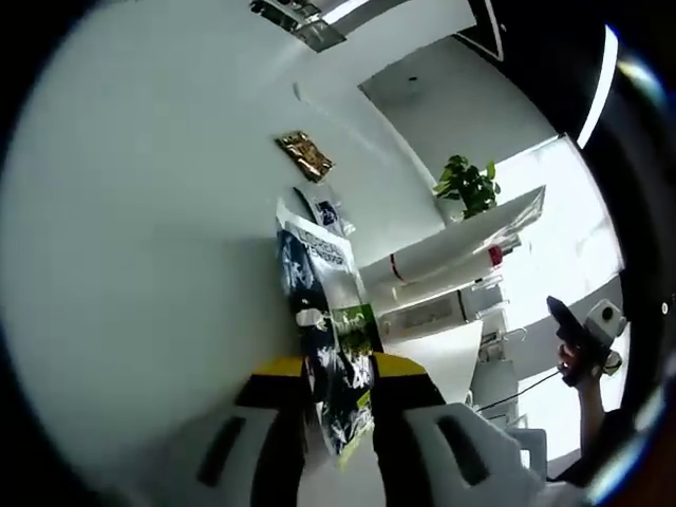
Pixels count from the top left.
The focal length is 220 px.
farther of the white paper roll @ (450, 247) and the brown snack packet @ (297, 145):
The brown snack packet.
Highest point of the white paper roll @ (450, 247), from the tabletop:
16.8 cm.
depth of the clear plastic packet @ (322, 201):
20.9 cm.
